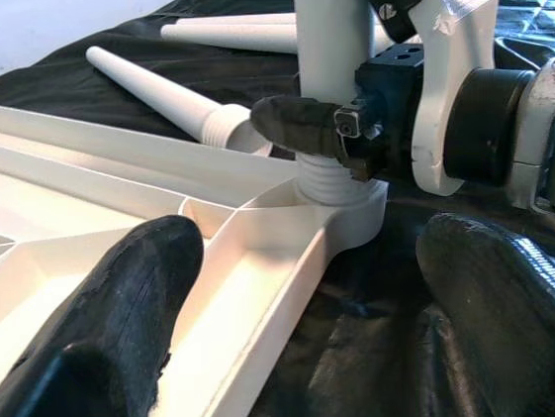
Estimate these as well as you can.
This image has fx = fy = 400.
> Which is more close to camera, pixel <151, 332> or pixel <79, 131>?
Pixel <151, 332> is the nearer one.
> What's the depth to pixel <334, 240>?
Its depth is about 21.0 centimeters.
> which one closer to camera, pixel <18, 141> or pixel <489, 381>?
Pretty sure it's pixel <489, 381>.
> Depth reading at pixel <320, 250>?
Approximately 19.5 centimeters.
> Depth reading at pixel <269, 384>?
It's about 17.0 centimeters away.
